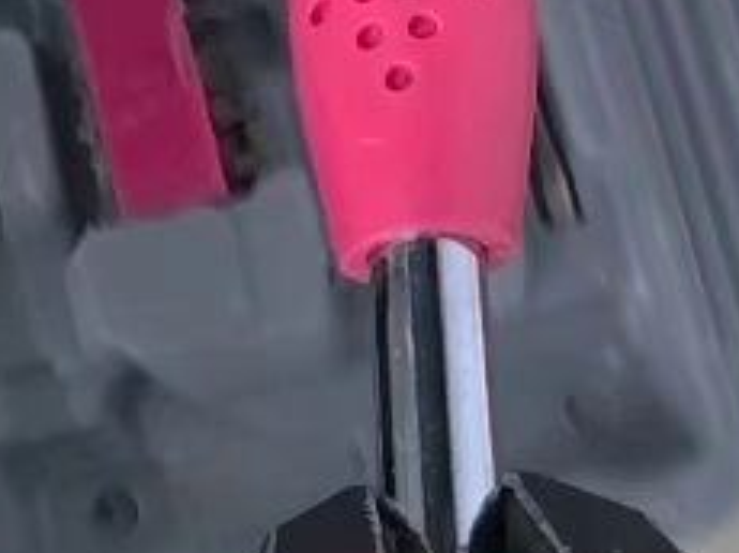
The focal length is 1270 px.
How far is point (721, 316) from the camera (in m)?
0.167
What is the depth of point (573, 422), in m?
0.174
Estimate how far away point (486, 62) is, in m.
0.106
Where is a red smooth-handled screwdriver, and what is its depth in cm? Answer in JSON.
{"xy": [416, 20], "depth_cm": 10.6}
